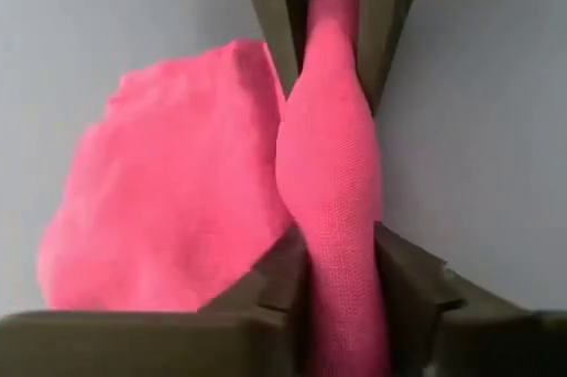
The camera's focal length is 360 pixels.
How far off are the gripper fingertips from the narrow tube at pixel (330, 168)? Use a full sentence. From the end effector fingertips to the narrow tube at pixel (330, 168) it is 2.9 cm.
